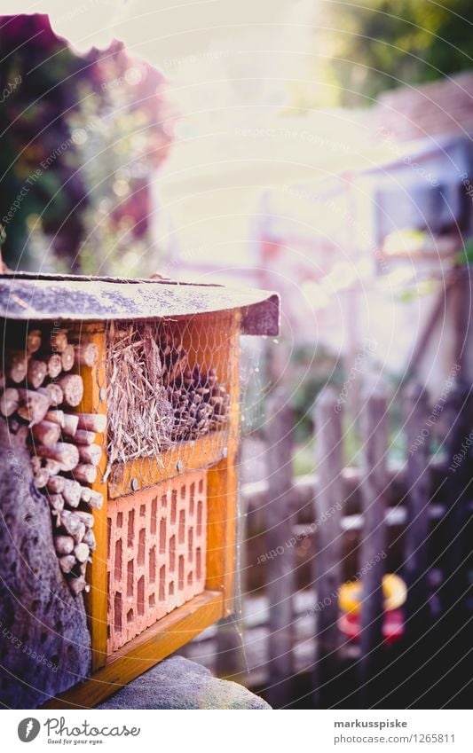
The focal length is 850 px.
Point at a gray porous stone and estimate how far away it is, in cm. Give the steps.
Location: (182, 690)
Edge pixels: (100, 704), (269, 706)
Size in the image = √((269 − 100)² + (706 − 704)²) = 169 px
Physical size ≈ 25.2 cm
Distance from the camera = focal length × physical size / size in the image = 850 × 25.2 / 169 = 126.7 cm
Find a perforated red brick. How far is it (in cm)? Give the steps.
Location: (155, 554)
Edge pixels: (111, 652), (185, 474)
Size in the image = √((185 − 111)² + (652 − 474)²) = 193 px
Physical size ≈ 29.1 cm
Distance from the camera = focal length × physical size / size in the image = 850 × 29.1 / 193 = 128.2 cm
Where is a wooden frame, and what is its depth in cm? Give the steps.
Location: (216, 526)
Edge pixels: (102, 700), (216, 313)
Size in the image = √((216 − 102)² + (700 − 313)²) = 403 px
Physical size ≈ 62.1 cm
Distance from the camera = focal length × physical size / size in the image = 850 × 62.1 / 403 = 131.0 cm
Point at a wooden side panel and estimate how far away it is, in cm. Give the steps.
Location: (99, 515)
Edge pixels: (94, 326), (99, 664)
Size in the image = √((99 − 94)² + (664 − 326)²) = 338 px
Physical size ≈ 45.2 cm
Distance from the camera = focal length × physical size / size in the image = 850 × 45.2 / 338 = 113.7 cm
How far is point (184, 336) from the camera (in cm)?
130.9
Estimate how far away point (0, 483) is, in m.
1.028
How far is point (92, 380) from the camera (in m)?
1.106
